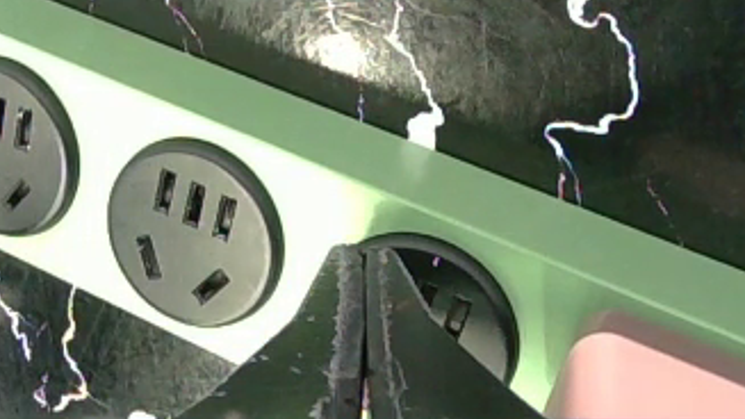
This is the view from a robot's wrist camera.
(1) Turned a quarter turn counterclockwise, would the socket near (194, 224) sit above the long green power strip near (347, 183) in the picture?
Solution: no
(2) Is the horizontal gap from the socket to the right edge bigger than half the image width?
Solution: yes
